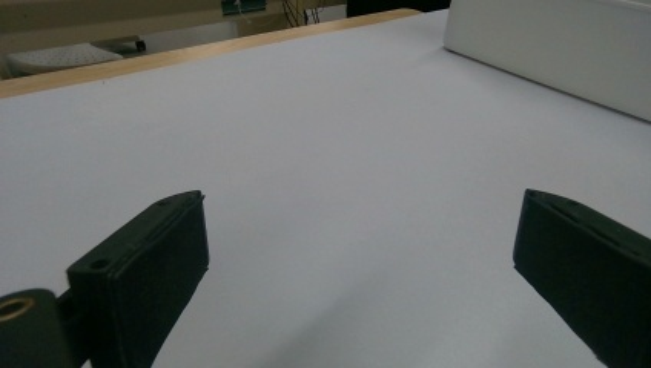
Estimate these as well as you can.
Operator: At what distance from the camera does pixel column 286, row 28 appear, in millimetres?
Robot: I'd say 1624 mm.
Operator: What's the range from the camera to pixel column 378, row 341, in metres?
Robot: Close to 0.148 m.
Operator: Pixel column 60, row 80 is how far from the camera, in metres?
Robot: I'd say 0.346 m.
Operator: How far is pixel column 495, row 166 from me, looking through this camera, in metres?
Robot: Pixel column 495, row 166 sits about 0.257 m away.
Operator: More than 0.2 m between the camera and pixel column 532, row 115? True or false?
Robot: True.
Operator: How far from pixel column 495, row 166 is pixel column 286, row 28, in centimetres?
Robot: Best guess: 159.3 cm.
